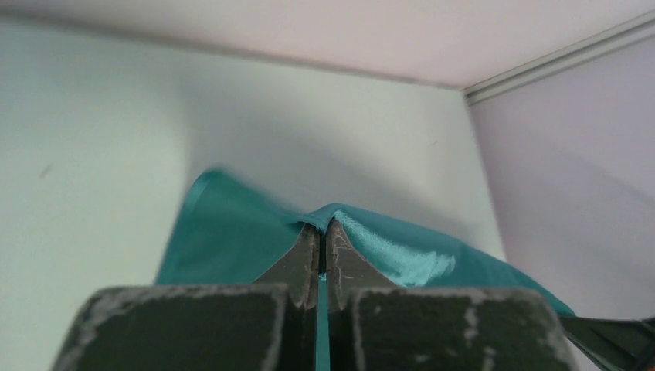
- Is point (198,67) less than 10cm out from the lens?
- no
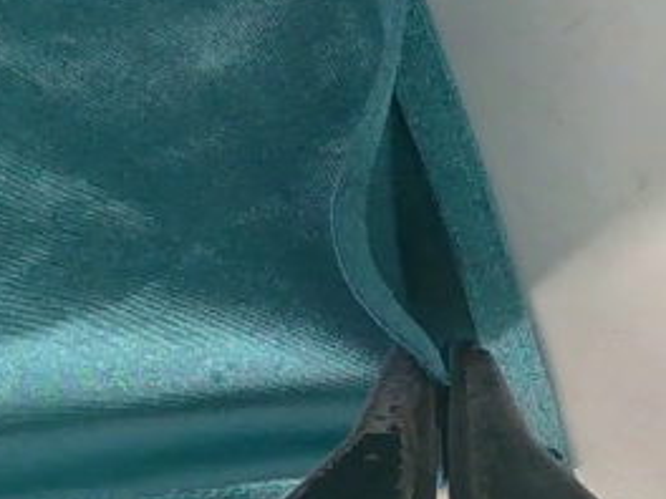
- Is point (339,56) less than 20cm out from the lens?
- yes
